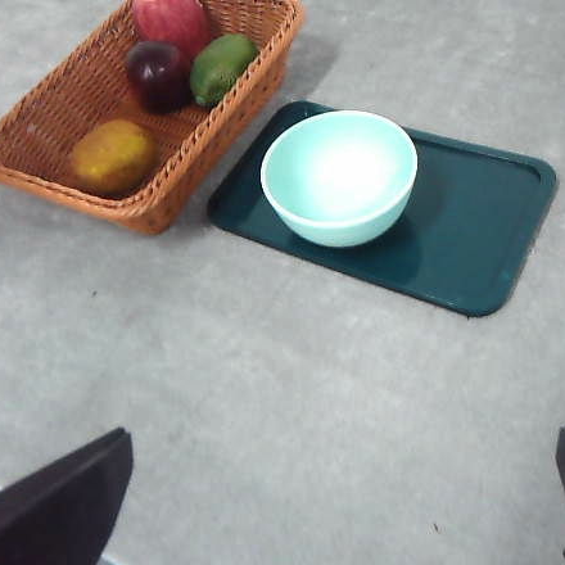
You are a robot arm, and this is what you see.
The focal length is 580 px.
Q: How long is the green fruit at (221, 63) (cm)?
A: Best guess, 7.2 cm.
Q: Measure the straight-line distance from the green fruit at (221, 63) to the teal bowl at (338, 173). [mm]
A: Close to 150 mm.
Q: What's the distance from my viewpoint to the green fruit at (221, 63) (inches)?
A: Roughly 20.4 in from the viewpoint.
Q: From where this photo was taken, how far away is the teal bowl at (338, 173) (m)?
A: That's 0.489 m.
